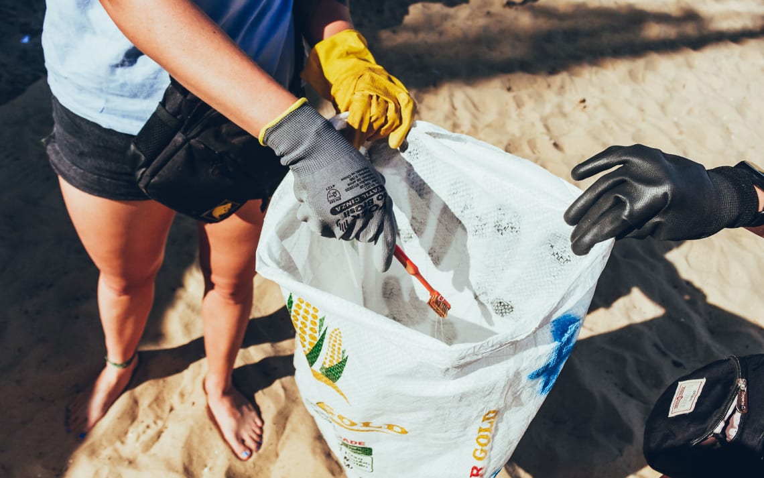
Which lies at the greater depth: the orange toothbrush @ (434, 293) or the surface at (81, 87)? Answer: The orange toothbrush @ (434, 293)
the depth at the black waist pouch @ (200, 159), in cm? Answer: About 86.7 centimeters
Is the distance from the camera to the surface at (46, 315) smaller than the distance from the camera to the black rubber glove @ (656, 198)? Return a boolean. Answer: False
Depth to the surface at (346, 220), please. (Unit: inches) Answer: About 32.4 inches
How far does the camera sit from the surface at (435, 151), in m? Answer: About 0.989 meters
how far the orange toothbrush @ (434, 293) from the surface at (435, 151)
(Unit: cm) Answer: About 19.2 centimeters
